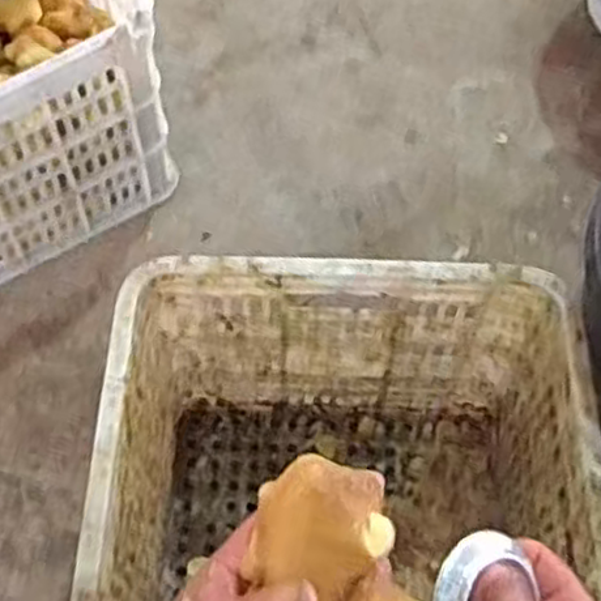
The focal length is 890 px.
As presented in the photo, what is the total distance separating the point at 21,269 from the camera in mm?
1013

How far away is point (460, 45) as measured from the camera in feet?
3.895

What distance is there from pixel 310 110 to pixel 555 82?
1.049 feet

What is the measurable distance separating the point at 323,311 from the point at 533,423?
0.649 feet

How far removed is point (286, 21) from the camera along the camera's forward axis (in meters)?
1.209

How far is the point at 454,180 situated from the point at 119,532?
2.033ft

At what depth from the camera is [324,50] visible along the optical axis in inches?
46.66

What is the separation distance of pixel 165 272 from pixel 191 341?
0.392 ft

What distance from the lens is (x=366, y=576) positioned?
0.344 meters

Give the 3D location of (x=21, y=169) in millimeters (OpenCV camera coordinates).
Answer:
(-282, -133, 885)

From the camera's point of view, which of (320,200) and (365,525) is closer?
(365,525)

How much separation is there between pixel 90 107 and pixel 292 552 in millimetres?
641

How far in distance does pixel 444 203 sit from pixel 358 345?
33.3 cm

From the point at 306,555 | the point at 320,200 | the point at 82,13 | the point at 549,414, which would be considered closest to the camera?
the point at 306,555

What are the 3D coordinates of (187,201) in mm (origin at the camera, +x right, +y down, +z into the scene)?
(-137, -119, 1062)

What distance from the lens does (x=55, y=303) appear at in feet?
3.291

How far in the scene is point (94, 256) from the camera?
1034 mm

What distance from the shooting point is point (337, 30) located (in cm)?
119.8

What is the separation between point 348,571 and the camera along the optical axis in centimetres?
34.3

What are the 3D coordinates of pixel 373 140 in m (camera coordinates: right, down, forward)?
(0.090, -0.200, 1.108)

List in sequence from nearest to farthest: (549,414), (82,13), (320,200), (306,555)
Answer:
(306,555), (549,414), (82,13), (320,200)

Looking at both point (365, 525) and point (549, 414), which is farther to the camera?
point (549, 414)

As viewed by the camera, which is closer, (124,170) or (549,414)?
(549,414)
